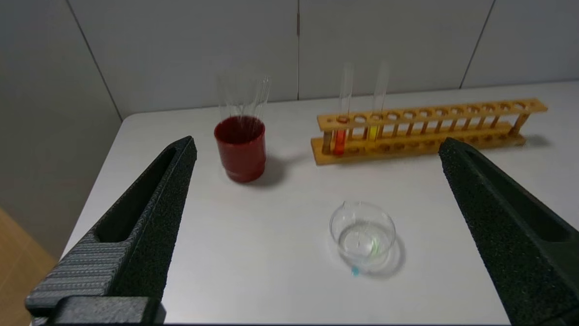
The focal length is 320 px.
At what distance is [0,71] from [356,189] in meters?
0.72

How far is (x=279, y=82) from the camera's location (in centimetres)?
70.0

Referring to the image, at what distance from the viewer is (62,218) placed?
98.4 cm

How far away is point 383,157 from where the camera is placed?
572 mm

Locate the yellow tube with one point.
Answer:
[373, 130]

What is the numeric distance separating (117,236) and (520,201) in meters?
0.11

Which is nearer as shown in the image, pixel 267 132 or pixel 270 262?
pixel 270 262

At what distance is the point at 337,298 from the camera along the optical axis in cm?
39.7

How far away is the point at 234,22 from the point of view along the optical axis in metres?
0.59

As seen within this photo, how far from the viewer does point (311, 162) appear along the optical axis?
1.866 ft

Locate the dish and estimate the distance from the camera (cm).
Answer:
(363, 236), 45.7 cm

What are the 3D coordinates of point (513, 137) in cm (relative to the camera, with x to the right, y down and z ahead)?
(43.2, -5.0, 59.6)

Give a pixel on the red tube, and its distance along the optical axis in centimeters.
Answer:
(339, 140), 54.8 centimeters

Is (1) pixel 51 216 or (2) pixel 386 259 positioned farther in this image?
(1) pixel 51 216

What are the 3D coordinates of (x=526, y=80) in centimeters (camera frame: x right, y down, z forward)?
(59.1, -20.4, 76.6)

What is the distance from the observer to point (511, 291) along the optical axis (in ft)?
0.27

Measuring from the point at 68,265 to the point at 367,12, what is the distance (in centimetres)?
65.3

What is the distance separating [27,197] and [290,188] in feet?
2.74

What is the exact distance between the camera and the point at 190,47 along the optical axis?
24.45 inches

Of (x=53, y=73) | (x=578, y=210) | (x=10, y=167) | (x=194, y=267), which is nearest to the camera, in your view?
(x=194, y=267)
